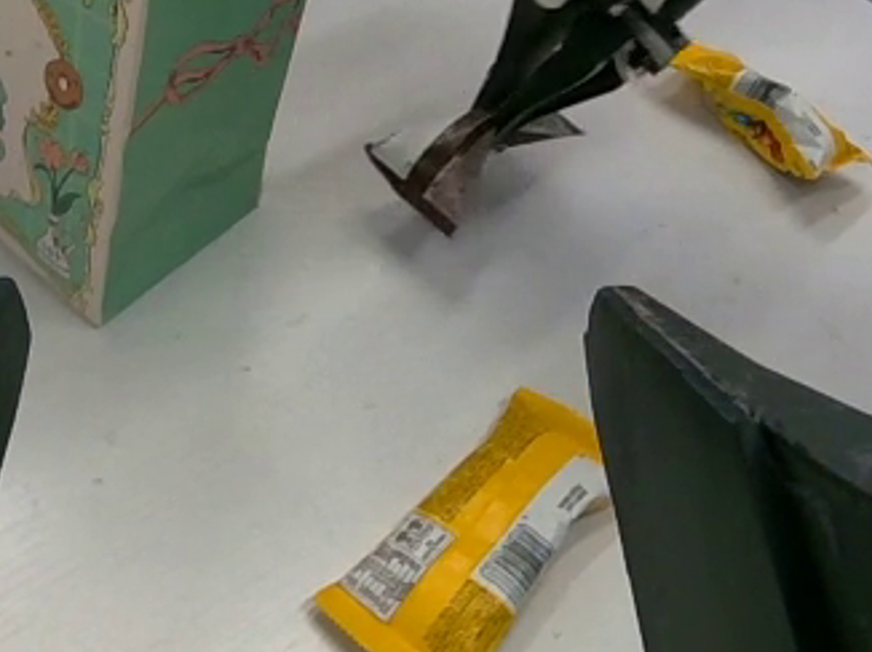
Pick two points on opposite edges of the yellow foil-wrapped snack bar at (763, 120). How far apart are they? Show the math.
Actual span ~ 4.0 cm
Endpoints: (746, 142), (790, 88)
Apparent span = sqrt((790 - 746)**2 + (142 - 88)**2) = 70 px
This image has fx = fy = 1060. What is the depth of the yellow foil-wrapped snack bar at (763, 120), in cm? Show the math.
Depth = focal length * actual span / apparent span = 1060 * 4.0 / 70 = 60.6 cm
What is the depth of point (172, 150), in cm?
42.4
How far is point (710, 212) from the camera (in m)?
0.59
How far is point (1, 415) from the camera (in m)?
0.14
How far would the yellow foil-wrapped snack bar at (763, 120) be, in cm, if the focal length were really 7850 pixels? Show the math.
Depth = focal length * actual span / apparent span = 7850 * 4.0 / 70 = 448.6 cm
